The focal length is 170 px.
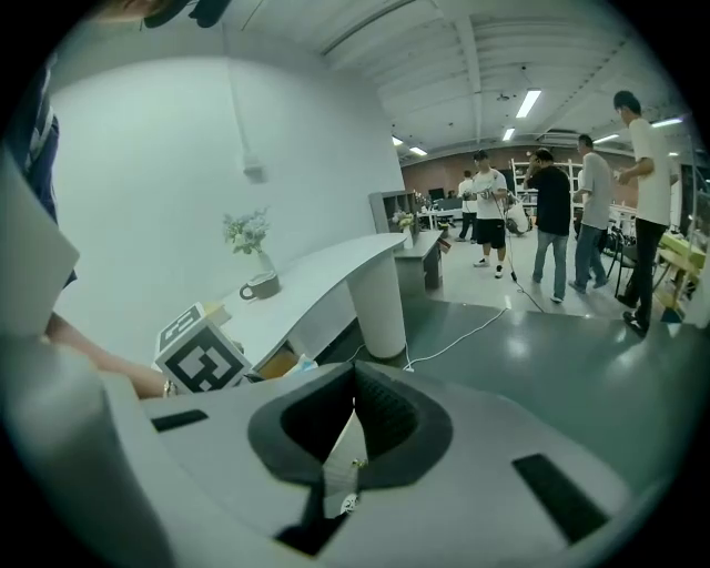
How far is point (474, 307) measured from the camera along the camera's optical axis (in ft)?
4.003

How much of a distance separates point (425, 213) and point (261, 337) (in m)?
4.064

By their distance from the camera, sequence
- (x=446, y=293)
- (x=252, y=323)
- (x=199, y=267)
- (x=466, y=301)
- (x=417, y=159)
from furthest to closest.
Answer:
(x=417, y=159)
(x=446, y=293)
(x=466, y=301)
(x=199, y=267)
(x=252, y=323)

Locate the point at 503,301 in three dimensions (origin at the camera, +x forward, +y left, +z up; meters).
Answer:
(1.441, -1.595, -0.210)

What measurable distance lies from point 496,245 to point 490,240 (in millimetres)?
110

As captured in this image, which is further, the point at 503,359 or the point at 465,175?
the point at 465,175

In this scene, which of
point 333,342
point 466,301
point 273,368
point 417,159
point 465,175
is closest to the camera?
point 273,368

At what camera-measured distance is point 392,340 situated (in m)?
0.973

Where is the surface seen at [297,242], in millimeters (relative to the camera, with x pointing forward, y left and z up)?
(944, 330, 231)

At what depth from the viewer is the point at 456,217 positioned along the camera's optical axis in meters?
4.219

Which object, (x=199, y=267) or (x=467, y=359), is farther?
(x=467, y=359)

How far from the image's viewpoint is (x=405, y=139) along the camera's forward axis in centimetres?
346.5

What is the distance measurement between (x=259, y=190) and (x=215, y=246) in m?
0.361

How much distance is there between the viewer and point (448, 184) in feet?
13.885

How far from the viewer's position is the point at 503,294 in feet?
5.015

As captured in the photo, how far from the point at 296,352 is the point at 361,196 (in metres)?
1.316

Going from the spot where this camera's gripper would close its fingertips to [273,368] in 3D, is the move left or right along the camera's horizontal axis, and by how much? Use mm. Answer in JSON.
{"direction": "left", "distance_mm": 223}

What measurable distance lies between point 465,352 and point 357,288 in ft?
2.624

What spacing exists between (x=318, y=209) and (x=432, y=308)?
3.976ft

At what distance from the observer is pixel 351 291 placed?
0.936 m

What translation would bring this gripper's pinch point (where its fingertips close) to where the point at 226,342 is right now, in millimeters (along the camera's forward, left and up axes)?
(16, 105, -1)

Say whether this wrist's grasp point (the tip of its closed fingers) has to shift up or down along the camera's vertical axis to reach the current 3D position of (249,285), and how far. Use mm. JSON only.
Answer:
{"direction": "up", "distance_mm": 40}

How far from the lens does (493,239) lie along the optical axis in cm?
190.8

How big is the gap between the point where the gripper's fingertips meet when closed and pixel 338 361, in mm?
1156

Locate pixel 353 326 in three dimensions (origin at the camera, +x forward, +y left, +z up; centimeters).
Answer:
(141.8, 0.6, -39.0)

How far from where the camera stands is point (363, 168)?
52.95 inches

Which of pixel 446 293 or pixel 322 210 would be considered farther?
pixel 446 293
